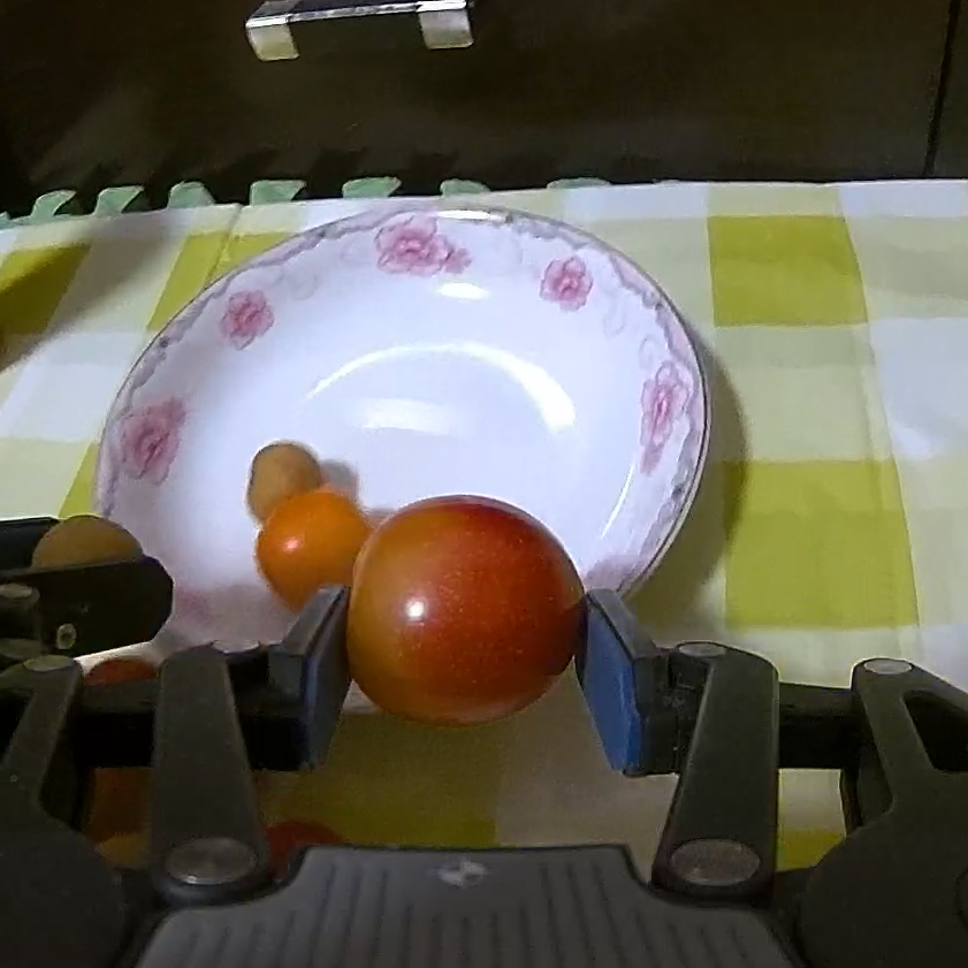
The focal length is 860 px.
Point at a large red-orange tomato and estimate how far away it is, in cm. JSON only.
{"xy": [463, 624], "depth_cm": 12.0}
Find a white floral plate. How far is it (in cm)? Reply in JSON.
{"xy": [431, 349], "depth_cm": 29.2}
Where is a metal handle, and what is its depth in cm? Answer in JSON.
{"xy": [443, 6], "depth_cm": 28.7}
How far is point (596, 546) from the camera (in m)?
0.227
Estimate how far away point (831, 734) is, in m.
0.085
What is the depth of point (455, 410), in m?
0.274
